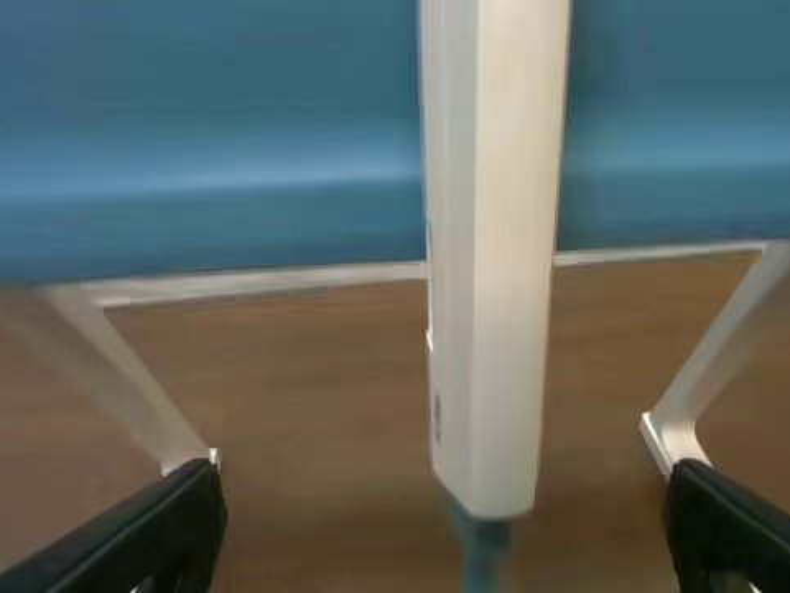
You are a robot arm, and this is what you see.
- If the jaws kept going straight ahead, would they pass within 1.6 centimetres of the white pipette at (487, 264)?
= nope
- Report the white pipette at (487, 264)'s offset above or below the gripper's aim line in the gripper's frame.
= up 3.3 centimetres
